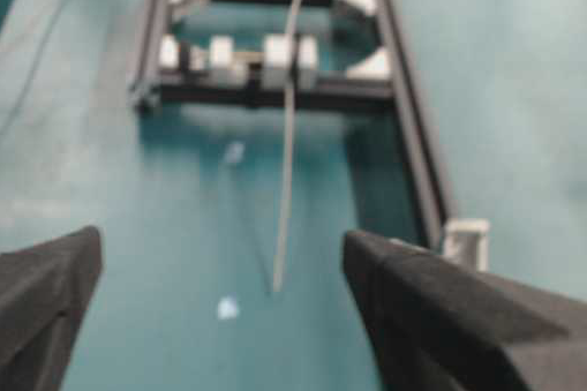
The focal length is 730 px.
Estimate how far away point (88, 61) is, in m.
0.526
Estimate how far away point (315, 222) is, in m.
0.425
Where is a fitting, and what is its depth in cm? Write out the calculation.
Location: (468, 245)
Edge pixels: (441, 243), (488, 244)
Apparent size = sqrt((488 - 441)**2 + (244 - 243)**2) = 47 px
Actual size ~ 2.3 cm
Depth = focal length * actual size / apparent size = 730 * 2.3 / 47 = 35.7 cm
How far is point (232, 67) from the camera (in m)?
0.453
